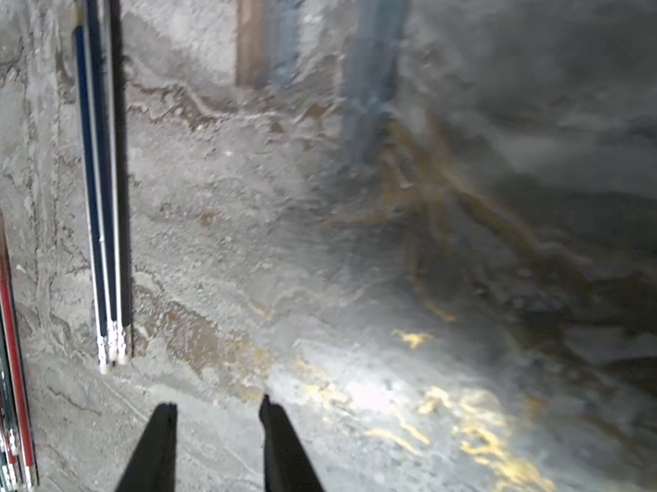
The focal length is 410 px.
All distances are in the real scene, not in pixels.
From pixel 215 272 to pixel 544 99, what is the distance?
0.116m

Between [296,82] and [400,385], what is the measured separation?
92 mm

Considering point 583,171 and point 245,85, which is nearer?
point 583,171

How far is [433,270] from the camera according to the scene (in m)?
0.123

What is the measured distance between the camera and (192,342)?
0.572ft

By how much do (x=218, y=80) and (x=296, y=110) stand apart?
0.036 metres

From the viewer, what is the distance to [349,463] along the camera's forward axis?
148 mm

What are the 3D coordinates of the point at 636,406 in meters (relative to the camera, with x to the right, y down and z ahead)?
(0.063, 0.031, 0.111)

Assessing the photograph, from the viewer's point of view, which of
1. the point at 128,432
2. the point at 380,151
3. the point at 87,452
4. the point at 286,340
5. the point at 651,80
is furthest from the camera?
the point at 87,452

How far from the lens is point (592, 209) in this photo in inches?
4.17

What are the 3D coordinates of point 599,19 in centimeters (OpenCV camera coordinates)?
(5.5, -4.5, 9.8)

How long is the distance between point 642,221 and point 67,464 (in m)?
0.311

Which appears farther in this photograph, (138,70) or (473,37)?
(138,70)

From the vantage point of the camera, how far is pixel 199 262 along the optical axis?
163 millimetres

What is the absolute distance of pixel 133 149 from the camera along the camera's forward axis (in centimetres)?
17.0

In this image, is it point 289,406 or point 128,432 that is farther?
point 128,432

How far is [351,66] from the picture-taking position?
0.121 metres

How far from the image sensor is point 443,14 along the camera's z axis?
0.109 metres

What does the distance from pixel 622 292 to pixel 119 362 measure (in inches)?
8.03

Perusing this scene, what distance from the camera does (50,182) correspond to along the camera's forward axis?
0.209 meters

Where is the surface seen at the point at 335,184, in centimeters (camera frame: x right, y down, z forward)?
(0.1, -1.8, 13.1)

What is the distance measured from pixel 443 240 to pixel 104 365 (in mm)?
186

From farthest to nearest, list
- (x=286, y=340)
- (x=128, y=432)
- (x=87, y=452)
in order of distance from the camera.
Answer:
(x=87, y=452), (x=128, y=432), (x=286, y=340)
